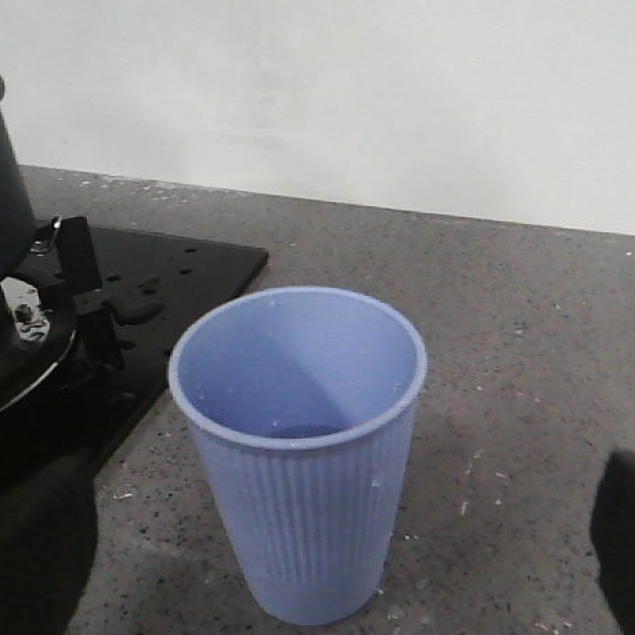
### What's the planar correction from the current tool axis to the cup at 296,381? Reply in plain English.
Move the gripper 0.024 m to the left and 0.048 m down.

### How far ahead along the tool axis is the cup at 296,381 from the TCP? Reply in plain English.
I'd say 0.146 m.

